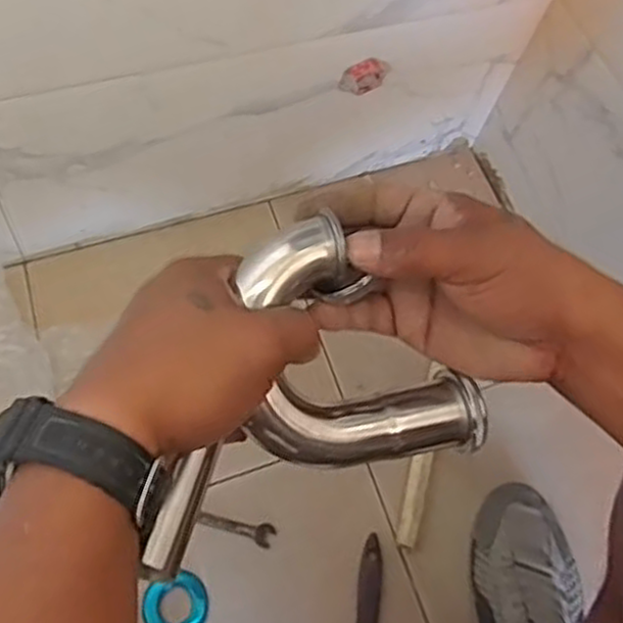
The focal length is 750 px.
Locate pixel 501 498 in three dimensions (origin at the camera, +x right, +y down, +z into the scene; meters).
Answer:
(0.190, 0.177, 0.816)

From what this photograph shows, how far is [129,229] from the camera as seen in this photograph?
2.869 ft

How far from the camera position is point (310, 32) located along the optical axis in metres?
0.671

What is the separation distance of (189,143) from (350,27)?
0.215 meters

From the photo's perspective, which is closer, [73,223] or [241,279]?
[241,279]

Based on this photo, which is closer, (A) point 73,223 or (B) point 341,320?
(B) point 341,320

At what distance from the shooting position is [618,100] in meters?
0.720

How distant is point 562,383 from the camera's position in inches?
14.94

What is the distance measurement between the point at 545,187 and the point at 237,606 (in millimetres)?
553

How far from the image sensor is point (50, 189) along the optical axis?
754mm

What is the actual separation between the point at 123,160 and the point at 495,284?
0.512 metres

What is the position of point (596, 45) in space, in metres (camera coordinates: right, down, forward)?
(0.286, -0.269, 0.718)

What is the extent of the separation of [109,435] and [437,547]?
1.962 feet

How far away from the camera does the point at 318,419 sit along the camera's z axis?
374 mm

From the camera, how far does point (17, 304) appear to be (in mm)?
844

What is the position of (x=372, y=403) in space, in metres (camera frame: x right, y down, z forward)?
(0.029, 0.041, 0.389)

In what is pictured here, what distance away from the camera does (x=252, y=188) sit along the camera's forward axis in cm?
89.2

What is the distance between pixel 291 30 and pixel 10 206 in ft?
1.127

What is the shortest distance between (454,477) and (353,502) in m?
0.109

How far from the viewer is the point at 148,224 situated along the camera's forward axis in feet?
2.897
